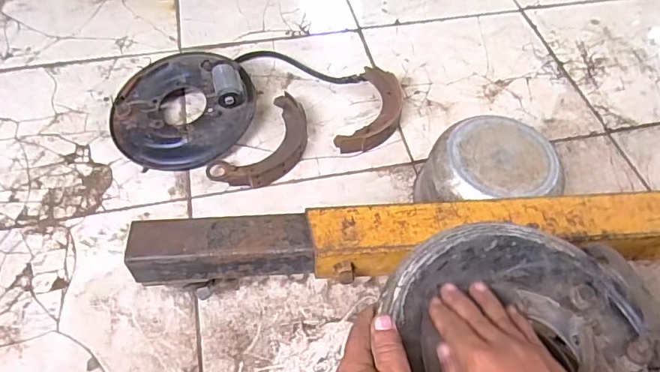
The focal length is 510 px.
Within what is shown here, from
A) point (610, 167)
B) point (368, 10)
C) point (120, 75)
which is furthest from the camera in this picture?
point (368, 10)

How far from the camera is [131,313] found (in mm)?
752

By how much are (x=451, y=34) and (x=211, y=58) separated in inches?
20.89

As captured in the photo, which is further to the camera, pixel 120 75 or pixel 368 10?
pixel 368 10

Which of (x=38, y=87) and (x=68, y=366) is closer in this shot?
(x=68, y=366)

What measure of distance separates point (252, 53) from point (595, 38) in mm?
761

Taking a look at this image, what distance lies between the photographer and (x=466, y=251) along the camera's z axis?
18.93 inches

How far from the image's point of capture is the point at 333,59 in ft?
3.558

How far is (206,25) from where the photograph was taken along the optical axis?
1126 millimetres

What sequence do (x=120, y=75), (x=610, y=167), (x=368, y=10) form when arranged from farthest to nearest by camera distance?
(x=368, y=10) > (x=120, y=75) > (x=610, y=167)

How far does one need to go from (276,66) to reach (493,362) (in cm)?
82.0

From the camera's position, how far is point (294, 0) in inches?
47.30

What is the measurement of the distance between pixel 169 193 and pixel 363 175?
338 mm

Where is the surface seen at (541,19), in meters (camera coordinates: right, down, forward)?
(0.489, -0.383, 1.177)

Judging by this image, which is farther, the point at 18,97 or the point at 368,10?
the point at 368,10

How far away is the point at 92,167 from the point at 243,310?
0.394m

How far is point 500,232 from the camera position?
48.9 cm

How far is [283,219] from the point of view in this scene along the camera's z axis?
66.6cm

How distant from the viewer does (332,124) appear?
3.201 feet

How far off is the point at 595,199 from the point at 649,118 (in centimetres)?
44.5

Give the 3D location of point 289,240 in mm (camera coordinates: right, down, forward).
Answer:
(-52, 69, 645)

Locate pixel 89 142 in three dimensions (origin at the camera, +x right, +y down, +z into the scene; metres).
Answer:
(-0.440, -0.080, 0.933)

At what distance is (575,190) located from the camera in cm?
91.7
